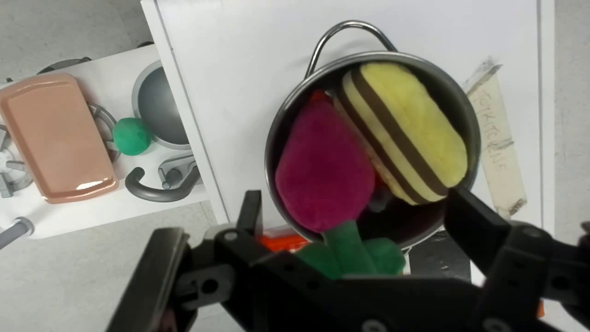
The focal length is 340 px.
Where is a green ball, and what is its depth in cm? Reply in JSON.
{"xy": [132, 136], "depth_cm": 58.3}
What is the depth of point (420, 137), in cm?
17.1
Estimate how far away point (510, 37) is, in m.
0.219
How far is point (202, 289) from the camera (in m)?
0.102
